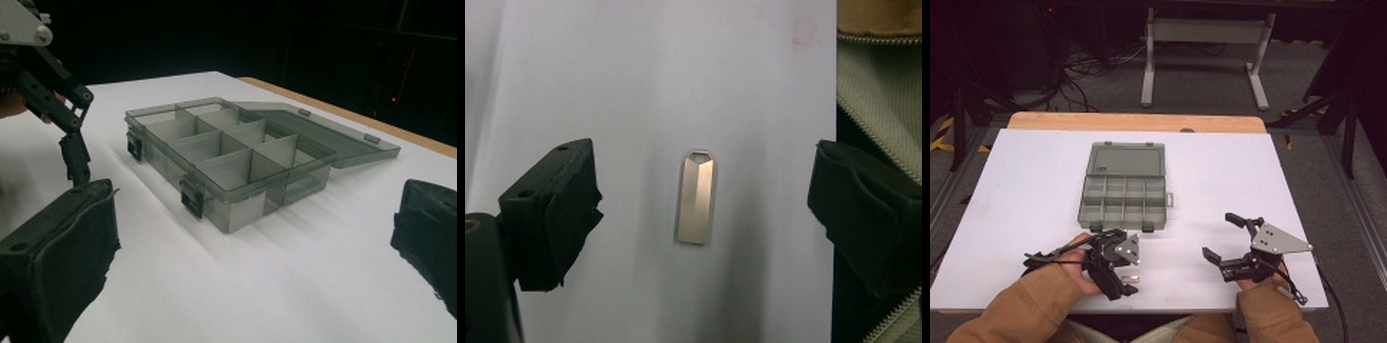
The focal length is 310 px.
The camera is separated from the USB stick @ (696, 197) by 5 inches.
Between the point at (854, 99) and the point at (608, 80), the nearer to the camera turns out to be the point at (608, 80).
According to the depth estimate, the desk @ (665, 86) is 5 inches from the camera.
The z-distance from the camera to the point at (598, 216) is 5 inches.
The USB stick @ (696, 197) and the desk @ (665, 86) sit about 2 inches from each other.
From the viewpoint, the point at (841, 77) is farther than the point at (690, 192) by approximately 2 inches.
